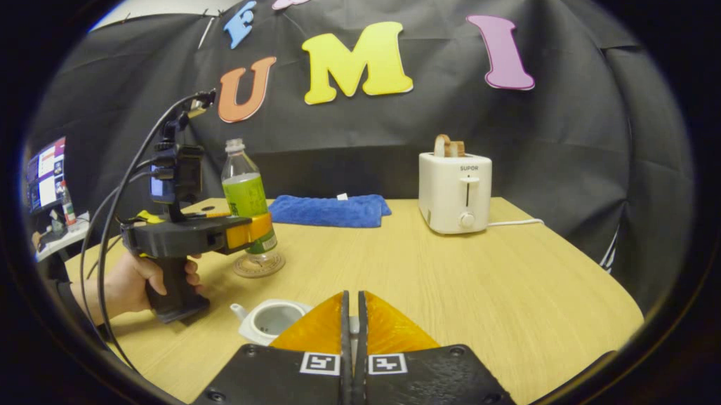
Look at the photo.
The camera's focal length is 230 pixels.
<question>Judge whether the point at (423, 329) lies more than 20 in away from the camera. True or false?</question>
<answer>false</answer>
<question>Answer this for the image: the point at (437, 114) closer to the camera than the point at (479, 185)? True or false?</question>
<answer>false</answer>
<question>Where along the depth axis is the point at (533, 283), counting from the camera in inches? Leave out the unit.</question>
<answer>9.2</answer>
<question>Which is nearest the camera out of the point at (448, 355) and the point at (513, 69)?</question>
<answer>point at (448, 355)</answer>
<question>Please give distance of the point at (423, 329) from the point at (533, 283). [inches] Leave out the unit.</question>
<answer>7.1</answer>
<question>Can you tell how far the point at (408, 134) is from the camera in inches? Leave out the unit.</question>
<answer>25.5</answer>
